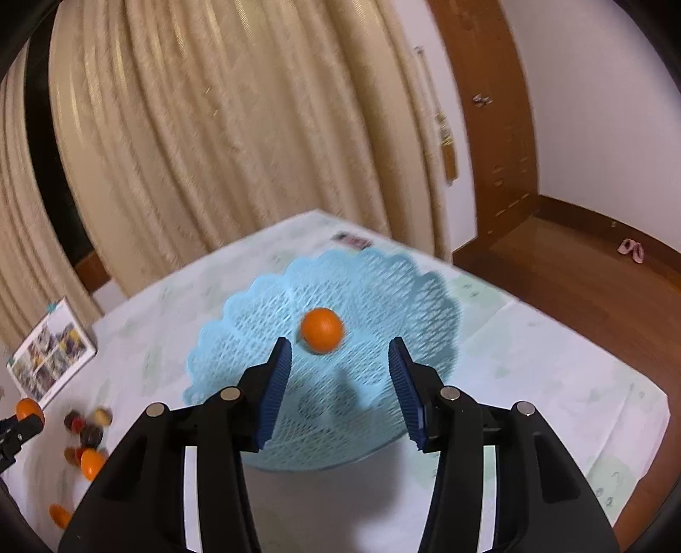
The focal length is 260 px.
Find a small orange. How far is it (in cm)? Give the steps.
Position in the image: (322, 331)
Endpoints: (309, 311), (334, 348)
Size in the image = √((334 - 309)² + (348 - 311)²) = 45 px
Actual size ≈ 3.6 cm
Distance from the camera = focal length × actual size / size in the image = 260 × 3.6 / 45 = 20.8 cm
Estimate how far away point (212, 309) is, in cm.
35.4
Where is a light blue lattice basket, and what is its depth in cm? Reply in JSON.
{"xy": [339, 411], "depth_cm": 17.1}
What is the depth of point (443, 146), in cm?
101.0
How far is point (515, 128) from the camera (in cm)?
125.1
